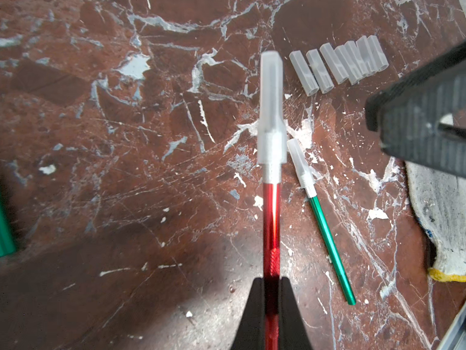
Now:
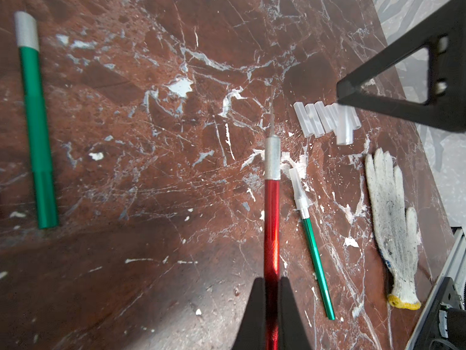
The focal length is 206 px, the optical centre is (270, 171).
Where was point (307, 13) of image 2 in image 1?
out of view
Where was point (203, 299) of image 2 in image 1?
[193, 301]
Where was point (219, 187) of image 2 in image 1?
[198, 178]
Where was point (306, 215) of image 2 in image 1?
[313, 194]
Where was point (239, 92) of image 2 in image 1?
[213, 56]
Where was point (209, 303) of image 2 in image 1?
[200, 304]
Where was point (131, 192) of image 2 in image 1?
[94, 201]
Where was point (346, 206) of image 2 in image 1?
[370, 172]
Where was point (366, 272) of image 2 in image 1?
[398, 245]
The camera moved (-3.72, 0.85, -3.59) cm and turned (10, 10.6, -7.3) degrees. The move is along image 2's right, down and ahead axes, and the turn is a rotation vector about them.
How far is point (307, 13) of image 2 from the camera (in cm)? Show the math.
In image 1: out of view, so can't triangulate
Estimated depth: about 32.1 cm
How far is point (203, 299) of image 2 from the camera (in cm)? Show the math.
In image 1: (193, 301)
Lens distortion: small, but non-square pixels can throw off triangulation
Estimated depth: about 14.3 cm
